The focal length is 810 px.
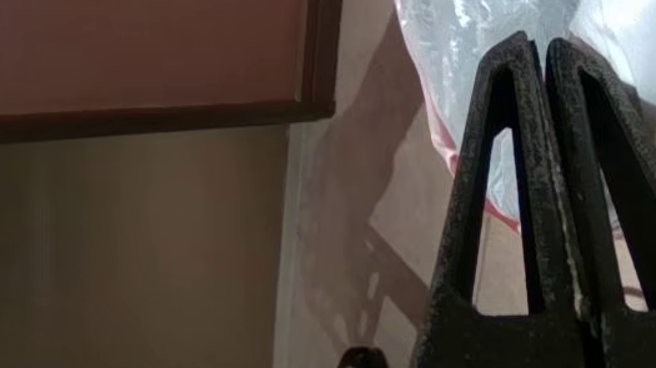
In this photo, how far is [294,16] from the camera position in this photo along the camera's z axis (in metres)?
0.89

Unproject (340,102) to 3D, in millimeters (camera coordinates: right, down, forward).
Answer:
(16, -89, 891)

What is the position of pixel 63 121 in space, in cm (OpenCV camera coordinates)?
(-24.8, -6.3, 83.3)

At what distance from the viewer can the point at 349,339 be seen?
93.5 cm

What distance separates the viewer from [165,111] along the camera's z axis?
870 millimetres

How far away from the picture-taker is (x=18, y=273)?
1.02 meters

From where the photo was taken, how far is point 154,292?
108.1cm

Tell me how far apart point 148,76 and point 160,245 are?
0.27 metres

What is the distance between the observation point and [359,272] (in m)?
0.89

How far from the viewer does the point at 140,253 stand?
1.06 meters

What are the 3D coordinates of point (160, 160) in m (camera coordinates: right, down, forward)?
(-0.194, -0.031, 1.023)

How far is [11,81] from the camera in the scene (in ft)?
2.67

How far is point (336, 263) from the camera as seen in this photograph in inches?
37.02

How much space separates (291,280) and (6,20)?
46.0 centimetres
